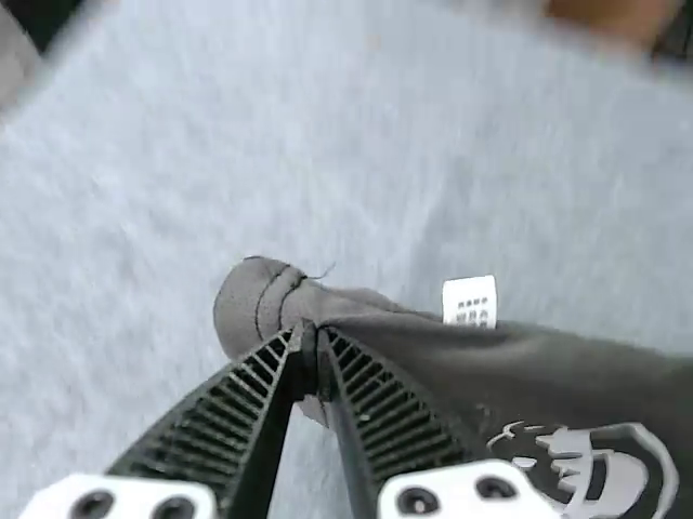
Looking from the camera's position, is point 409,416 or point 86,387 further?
point 86,387

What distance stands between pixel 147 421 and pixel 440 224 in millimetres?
274

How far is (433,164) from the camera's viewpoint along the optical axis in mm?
430

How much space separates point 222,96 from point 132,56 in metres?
0.118

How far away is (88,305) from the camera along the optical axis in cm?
40.5

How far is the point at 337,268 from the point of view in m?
0.399

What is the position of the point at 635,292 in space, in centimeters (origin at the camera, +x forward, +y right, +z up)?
(37.0, 22.6, -2.8)

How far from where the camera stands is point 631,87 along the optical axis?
0.444m

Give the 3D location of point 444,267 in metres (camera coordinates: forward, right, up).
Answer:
(0.392, 0.088, -0.010)

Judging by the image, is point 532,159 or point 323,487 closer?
point 323,487

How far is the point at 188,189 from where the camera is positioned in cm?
44.0

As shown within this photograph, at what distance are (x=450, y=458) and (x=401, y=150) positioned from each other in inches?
14.96

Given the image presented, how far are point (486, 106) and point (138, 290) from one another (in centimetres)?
34.6

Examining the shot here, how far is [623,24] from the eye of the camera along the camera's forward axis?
0.760 meters

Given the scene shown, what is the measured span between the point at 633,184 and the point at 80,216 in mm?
474

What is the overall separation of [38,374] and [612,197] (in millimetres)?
479

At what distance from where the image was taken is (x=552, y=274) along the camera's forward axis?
0.382 m

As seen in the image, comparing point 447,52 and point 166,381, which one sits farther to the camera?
point 447,52

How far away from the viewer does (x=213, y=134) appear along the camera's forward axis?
1.519 ft

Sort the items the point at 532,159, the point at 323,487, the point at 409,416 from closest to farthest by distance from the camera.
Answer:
the point at 409,416, the point at 323,487, the point at 532,159

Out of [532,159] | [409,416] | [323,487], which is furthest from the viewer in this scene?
[532,159]

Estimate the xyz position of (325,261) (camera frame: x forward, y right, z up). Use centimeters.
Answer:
(40.2, -0.7, -0.5)

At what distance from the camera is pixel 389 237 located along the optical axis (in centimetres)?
40.6
